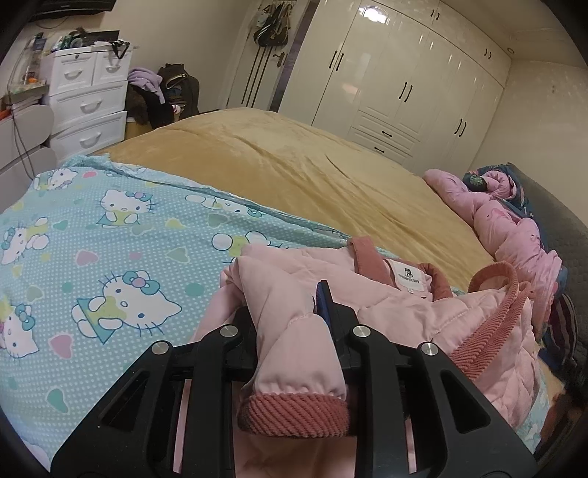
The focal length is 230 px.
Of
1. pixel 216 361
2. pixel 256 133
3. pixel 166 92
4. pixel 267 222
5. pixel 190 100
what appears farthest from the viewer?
pixel 190 100

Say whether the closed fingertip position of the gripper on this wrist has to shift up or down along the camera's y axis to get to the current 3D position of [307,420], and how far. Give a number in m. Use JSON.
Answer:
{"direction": "down", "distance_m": 0.017}

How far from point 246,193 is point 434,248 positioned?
52.0 cm

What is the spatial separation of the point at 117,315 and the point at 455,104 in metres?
2.996

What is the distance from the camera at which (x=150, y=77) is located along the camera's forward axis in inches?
39.03

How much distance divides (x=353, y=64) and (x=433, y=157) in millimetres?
1385

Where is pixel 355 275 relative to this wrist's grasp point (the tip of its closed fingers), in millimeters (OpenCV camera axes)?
(72, 12, 122)

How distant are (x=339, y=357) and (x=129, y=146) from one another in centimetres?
65.4

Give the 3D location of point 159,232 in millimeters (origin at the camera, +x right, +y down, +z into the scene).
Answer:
(-191, -2, 285)

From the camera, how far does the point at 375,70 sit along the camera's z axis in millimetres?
1779

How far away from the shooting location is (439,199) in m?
1.210

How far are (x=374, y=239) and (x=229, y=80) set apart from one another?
10.180ft

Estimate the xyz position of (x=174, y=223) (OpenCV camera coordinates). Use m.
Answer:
(-0.179, -0.017, 0.309)

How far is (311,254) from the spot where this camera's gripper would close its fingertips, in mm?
183

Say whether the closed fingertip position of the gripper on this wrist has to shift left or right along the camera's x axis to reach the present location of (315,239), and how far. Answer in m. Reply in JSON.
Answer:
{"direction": "right", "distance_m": 0.037}

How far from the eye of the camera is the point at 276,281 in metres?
0.097

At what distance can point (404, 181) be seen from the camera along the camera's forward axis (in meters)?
1.131

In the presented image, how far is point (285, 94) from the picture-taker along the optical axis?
6.859 ft

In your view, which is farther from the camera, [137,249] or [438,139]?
[438,139]

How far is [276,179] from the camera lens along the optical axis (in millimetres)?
550

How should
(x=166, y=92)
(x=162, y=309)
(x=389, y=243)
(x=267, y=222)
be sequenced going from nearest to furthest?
(x=162, y=309) → (x=267, y=222) → (x=389, y=243) → (x=166, y=92)

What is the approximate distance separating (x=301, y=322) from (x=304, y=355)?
0.015 meters

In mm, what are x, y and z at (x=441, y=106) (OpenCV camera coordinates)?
(1647, -1423, 1818)

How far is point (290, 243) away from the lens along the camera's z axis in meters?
0.364

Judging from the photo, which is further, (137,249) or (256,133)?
(256,133)

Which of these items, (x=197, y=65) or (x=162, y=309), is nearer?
(x=162, y=309)

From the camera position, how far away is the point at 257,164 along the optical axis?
0.587 meters
